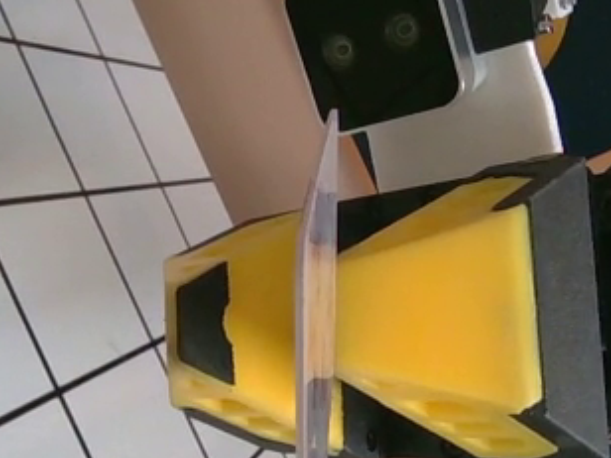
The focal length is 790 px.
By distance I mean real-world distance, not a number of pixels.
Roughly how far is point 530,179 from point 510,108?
54 mm

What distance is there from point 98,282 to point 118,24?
0.848 ft

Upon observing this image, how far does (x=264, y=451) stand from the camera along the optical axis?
0.54 m

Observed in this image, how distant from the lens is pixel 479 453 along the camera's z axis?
15.5cm

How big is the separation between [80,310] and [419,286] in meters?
0.33

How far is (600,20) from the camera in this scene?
0.63 metres

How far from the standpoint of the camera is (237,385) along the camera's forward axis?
15.2cm

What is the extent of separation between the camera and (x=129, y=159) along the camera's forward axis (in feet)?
1.79

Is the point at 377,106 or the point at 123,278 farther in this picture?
the point at 123,278

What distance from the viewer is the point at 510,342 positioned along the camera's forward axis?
126mm

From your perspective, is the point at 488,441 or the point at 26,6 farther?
the point at 26,6

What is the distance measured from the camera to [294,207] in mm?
703

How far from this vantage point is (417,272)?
12.7 cm

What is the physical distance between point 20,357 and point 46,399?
0.93 inches

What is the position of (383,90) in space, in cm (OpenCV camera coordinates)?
(2.0, -3.4, 20.0)

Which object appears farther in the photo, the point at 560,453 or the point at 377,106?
the point at 377,106

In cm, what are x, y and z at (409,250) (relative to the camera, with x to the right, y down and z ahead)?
(1.7, 0.4, 12.7)

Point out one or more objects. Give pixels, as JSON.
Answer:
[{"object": "pale credit card", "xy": [318, 330]}]
